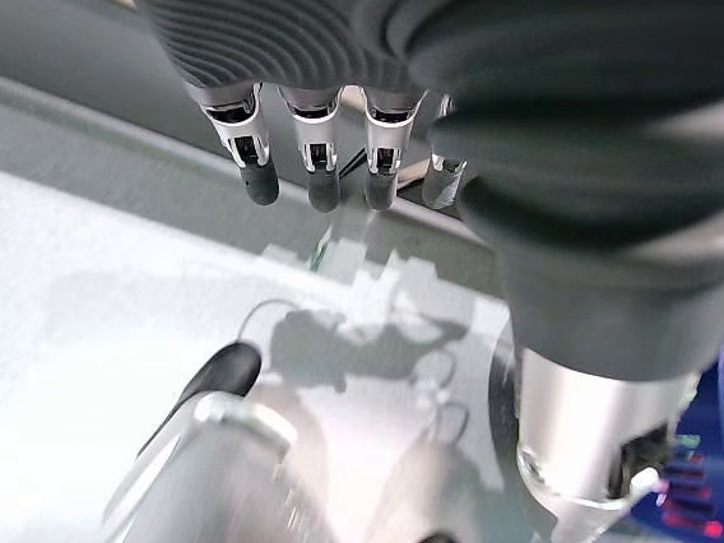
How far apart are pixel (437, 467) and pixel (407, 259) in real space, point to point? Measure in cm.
Somewhere around 33.4 cm.
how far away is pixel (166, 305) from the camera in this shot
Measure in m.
Pixel (166, 305) sits about 0.553 m away.
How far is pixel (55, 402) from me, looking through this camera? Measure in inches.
I'd say 19.1 in.
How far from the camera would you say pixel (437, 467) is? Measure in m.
Estimated at 0.606 m.
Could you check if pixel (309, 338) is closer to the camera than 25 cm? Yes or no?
no
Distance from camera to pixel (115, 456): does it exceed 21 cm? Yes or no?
yes
